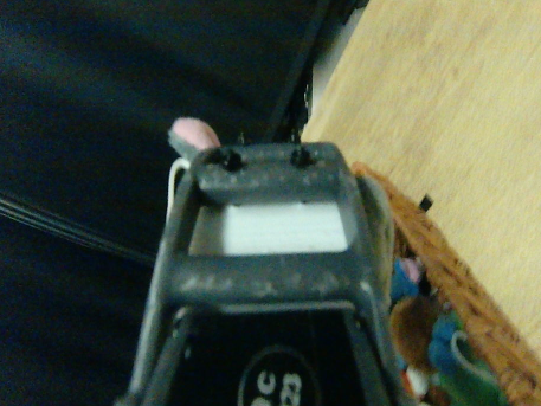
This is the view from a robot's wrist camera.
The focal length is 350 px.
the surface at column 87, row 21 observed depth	543 millimetres
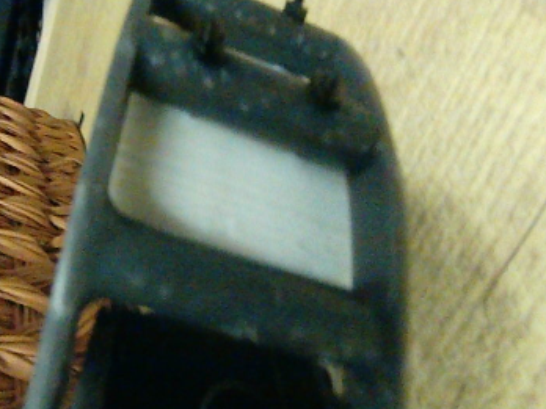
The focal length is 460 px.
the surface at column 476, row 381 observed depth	105 millimetres
